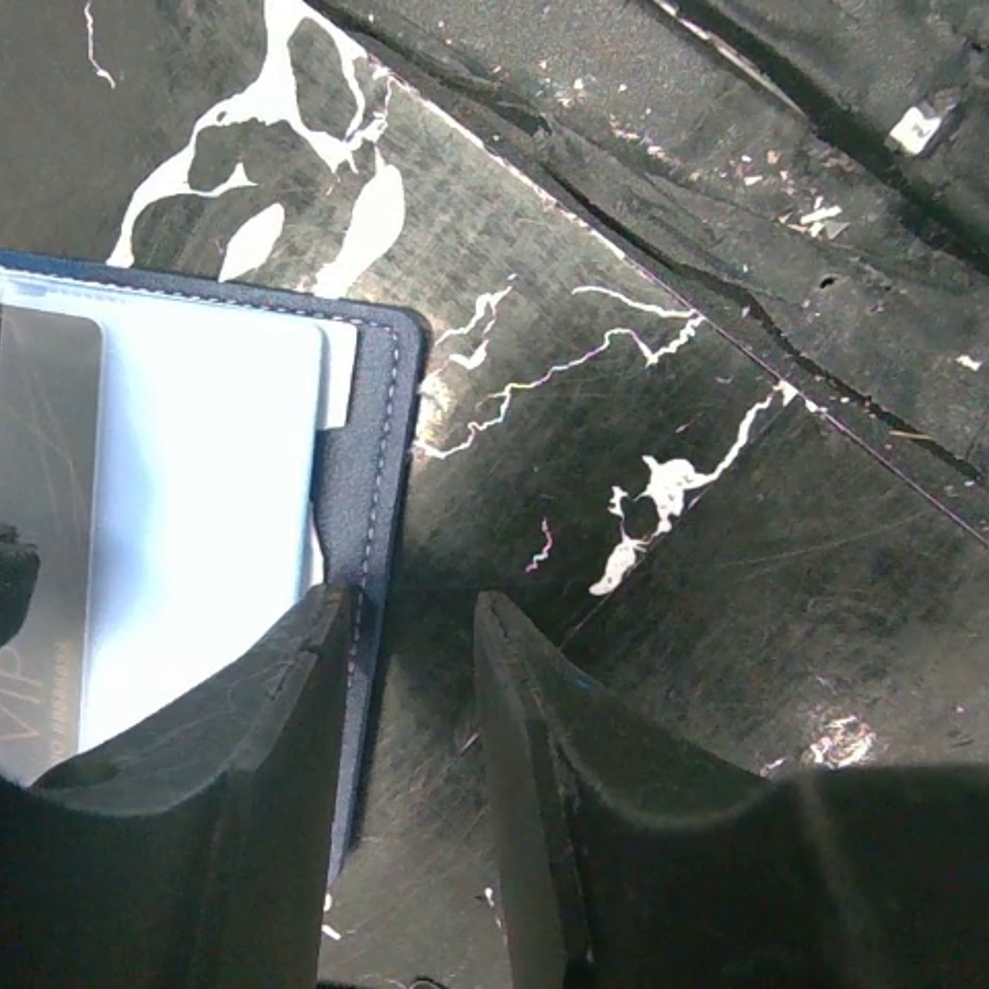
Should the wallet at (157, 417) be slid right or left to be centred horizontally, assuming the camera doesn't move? Right.
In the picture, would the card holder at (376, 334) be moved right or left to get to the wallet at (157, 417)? Left.
